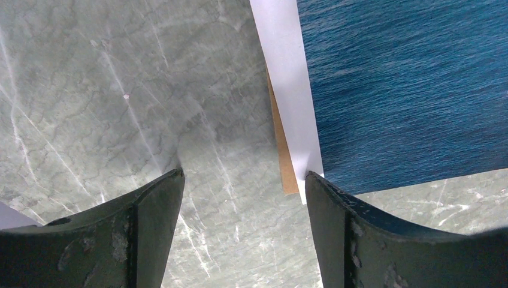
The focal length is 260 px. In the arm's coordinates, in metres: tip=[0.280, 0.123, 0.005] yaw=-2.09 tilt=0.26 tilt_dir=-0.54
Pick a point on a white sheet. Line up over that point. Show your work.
White sheet: at (275, 12)
Going straight down, the gripper lands at: (242, 172)
Gap right in the image ≈ 0.015 m
Gap up in the image ≈ 0.085 m
Image right, in the arm's axes = (cos(yaw), sin(yaw)) = (cos(-2.09), sin(-2.09)) = (-0.496, -0.868)
Image up, in the arm's axes = (-sin(yaw), cos(yaw)) = (0.868, -0.496)
Move = gap right · image right + gap up · image up = 0.015 · (-0.496, -0.868) + 0.085 · (0.868, -0.496) = (0.066, -0.055) m
Target = tip + move = (0.280, 0.123) + (0.066, -0.055) = (0.346, 0.068) m
Distance to move = √(0.066² + (-0.055)²) = 0.086 m
Lined up to begin with (within 0.02 m)? 0.086 ≥ 0.02, so no
